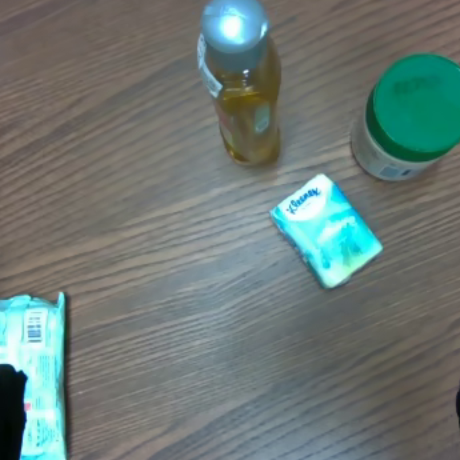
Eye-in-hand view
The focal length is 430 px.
Is the measured width of the tissue pack below 14 cm?
A. No B. Yes
Answer: B.
Toward the bottle, does the tissue pack need to move up or down in the image?
A. up B. down
Answer: A.
Does the green-lidded jar need to be pushed right or left to be horizontally centred in the photo?
A. left B. right
Answer: A.
